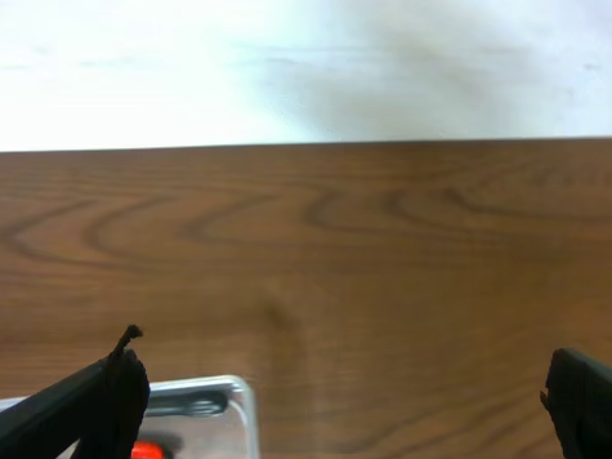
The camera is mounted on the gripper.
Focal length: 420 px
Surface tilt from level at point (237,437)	0 degrees
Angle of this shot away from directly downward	19 degrees
